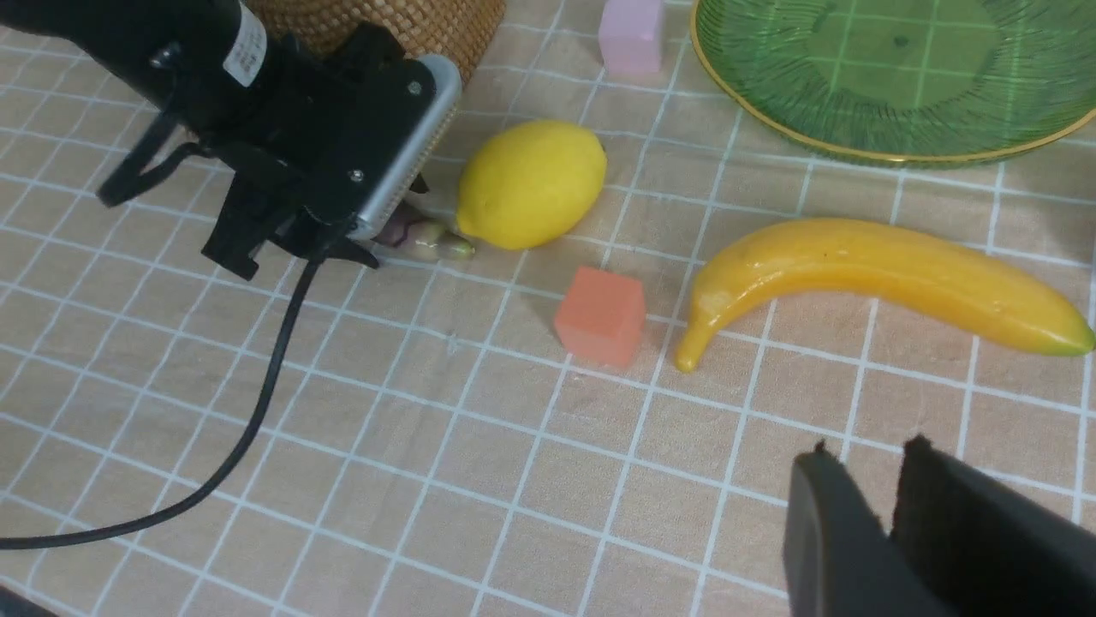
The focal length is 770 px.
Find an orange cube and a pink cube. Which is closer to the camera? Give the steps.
Orange cube: pixel (603, 309), depth ~ 38.7 cm
Pink cube: pixel (629, 32), depth ~ 47.4 cm
Depths: 38.7 < 47.4
Closer: orange cube
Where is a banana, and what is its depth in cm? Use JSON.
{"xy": [866, 258], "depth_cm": 37.6}
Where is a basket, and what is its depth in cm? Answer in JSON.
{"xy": [439, 26], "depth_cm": 48.0}
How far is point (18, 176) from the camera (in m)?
0.582
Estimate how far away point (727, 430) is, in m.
0.383
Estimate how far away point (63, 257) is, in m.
0.531
